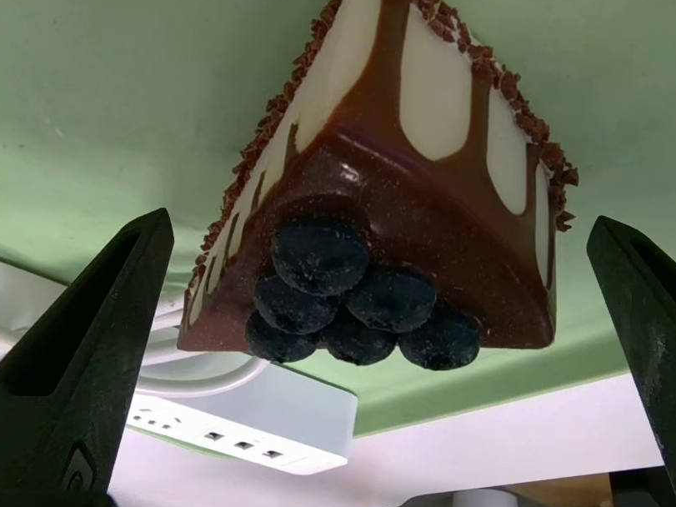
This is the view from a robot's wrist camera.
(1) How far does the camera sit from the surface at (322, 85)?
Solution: 0.084 m.
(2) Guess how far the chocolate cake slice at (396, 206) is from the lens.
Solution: 0.083 m.
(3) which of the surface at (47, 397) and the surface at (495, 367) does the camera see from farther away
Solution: The surface at (495, 367).
